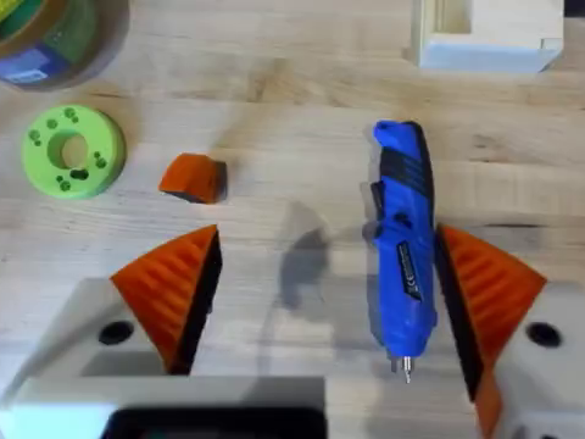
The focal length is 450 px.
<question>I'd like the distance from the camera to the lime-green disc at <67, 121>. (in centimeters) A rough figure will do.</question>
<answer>Looks like 41 cm.</answer>
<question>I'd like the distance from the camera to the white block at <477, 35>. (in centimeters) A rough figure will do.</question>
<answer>The depth is 38 cm.</answer>
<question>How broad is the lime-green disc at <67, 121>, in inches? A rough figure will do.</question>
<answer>Looks like 4 in.</answer>
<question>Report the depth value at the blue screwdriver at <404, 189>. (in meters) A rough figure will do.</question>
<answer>It's about 0.38 m away.</answer>
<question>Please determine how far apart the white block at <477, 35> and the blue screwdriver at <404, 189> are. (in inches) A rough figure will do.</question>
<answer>About 6 in apart.</answer>
